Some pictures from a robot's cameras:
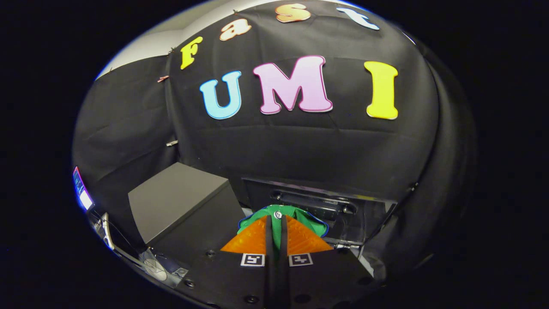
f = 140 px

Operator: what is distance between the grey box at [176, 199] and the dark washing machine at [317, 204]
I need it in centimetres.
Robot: 36.6 centimetres
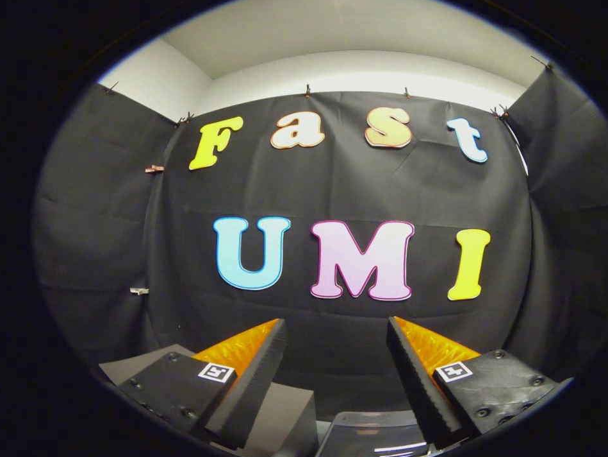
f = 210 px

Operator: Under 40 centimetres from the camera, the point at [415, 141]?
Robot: no
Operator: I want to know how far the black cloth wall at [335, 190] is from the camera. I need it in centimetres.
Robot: 75.0 centimetres
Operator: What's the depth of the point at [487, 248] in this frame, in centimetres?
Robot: 57.2 centimetres
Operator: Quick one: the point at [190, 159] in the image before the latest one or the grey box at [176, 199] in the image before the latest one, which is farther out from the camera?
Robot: the point at [190, 159] in the image before the latest one
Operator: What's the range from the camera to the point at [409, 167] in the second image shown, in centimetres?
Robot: 70.0 centimetres
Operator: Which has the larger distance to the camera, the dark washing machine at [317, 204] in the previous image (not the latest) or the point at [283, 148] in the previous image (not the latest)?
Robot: the point at [283, 148] in the previous image (not the latest)
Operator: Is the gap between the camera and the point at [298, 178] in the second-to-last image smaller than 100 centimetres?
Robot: yes
